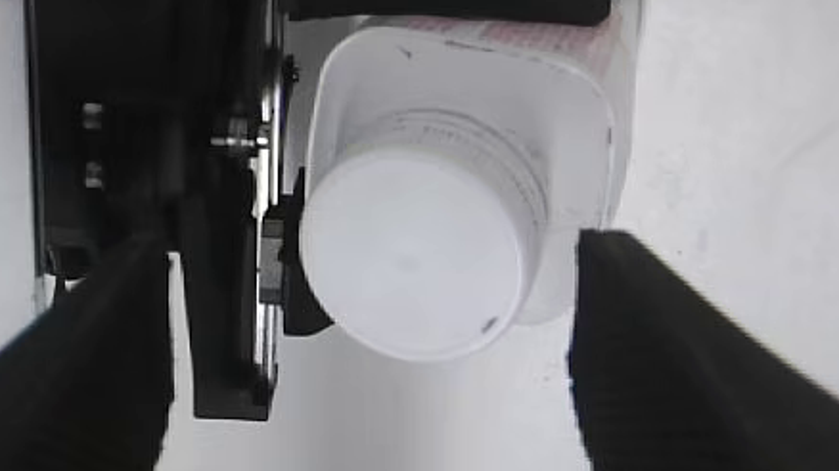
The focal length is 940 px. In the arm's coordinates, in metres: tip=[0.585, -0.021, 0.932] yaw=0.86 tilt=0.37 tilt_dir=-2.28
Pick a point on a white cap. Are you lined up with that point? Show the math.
White cap: at (418, 228)
Where the gripper would land: (445, 186)
Offset right in the image ≈ -0.003 m
Offset up in the image ≈ -0.007 m
Image right, in the arm's axes = (cos(yaw), sin(yaw)) = (cos(0.86), sin(0.86)) = (0.652, 0.758)
Image up, in the arm's axes = (-sin(yaw), cos(yaw)) = (-0.758, 0.652)
Move = offset right · image right + offset up · image up = -0.003 · (0.652, 0.758) + (-0.007) · (-0.758, 0.652) = (0.003, -0.007) m
Target = tip + move = (0.585, -0.021) + (0.003, -0.007) = (0.588, -0.028) m
Length of the move = √(0.003² + (-0.007)²) = 0.008 m
Lined up (within 0.02 m)? 0.008 < 0.02, so yes
